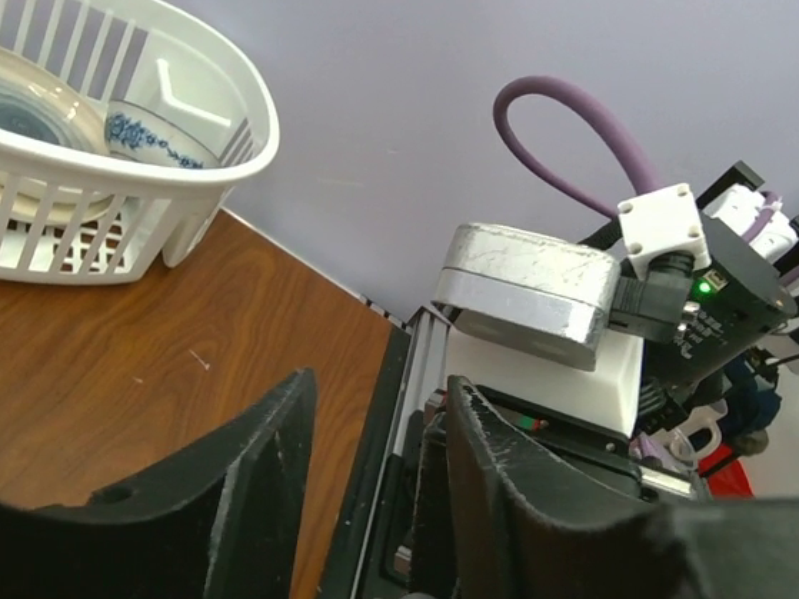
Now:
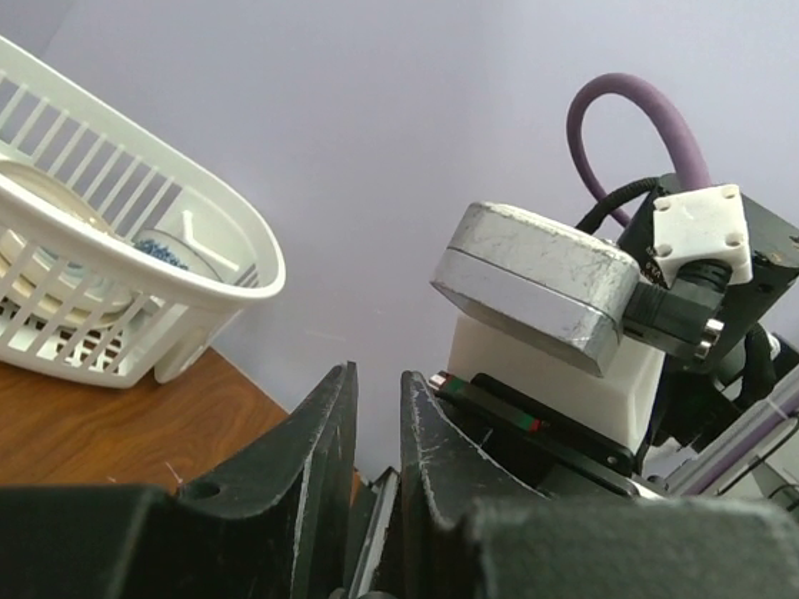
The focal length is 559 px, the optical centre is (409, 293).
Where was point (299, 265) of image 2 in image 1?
[297, 105]
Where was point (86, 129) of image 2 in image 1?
out of view
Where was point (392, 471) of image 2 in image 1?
[426, 311]
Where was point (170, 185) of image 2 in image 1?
[133, 30]
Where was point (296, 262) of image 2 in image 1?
[293, 102]
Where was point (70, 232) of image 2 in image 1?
[7, 148]
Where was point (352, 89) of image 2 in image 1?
out of view
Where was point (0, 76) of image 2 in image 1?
out of view
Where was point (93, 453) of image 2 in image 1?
[115, 357]
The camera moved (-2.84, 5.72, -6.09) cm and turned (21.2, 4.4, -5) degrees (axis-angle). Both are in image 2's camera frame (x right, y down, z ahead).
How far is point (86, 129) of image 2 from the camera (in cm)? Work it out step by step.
Same point in image 1: out of view, so can't triangulate
Estimated depth ≈ 64.3 cm
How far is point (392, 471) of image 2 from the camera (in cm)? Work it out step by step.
Same point in image 1: (426, 311)
Lens distortion: small
Without the rotation = (426, 311) rotated by (-21.2, -4.4, 5) degrees = (371, 530)
Disparity in y = 530 - 471 = 59 px
Pixels from centre = 530 - 293 = 237 px
Depth = (focal length · move down - pixels from centre · move ahead) / disparity = (559 · 5.72 - 237 · (-6.09)) / 59 = (3197.48 - (-1443.33)) / 59 = 4640.81 / 59 = 78.7 cm
